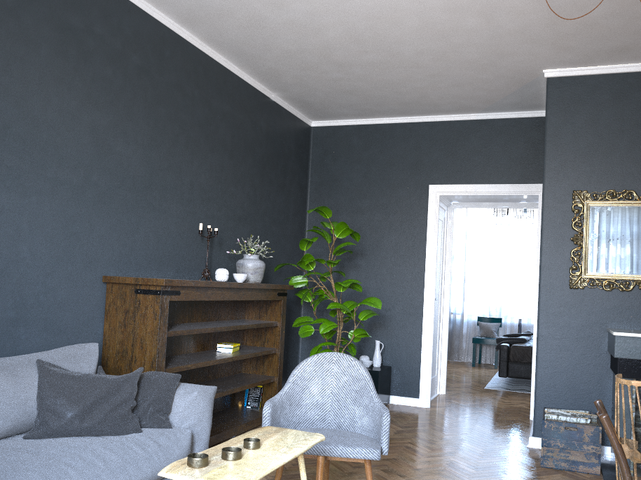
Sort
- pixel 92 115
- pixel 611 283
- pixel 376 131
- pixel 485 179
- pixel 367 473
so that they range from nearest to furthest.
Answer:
pixel 367 473 < pixel 92 115 < pixel 611 283 < pixel 485 179 < pixel 376 131

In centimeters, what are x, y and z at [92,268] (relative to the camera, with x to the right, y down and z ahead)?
(-138, 17, 378)

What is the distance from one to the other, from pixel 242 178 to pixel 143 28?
165 centimetres

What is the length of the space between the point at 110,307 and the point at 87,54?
1516 mm

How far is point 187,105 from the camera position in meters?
4.70

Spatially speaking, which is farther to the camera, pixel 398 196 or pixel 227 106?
pixel 398 196

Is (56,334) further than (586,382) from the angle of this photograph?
No

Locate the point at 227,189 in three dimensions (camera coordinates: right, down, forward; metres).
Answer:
(-0.79, -0.42, 5.27)

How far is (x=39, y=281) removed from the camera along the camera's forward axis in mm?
3395

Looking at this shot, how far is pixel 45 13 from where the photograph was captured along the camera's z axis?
134 inches

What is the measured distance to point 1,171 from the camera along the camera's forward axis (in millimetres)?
3163

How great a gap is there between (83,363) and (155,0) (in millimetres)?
2418

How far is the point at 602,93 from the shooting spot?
4866mm

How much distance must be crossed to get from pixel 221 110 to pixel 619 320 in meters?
3.55

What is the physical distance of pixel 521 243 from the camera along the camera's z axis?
10440 millimetres

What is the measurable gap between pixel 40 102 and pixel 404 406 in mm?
4402

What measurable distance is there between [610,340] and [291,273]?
10.6 feet

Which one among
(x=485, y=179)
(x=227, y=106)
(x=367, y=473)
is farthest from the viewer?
(x=485, y=179)

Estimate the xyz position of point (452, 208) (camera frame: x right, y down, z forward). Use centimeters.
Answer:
(155, -37, 728)

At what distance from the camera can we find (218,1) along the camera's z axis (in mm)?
4118

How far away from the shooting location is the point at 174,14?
14.3 ft

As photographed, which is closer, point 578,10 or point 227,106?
point 578,10

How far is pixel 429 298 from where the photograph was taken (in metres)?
6.31
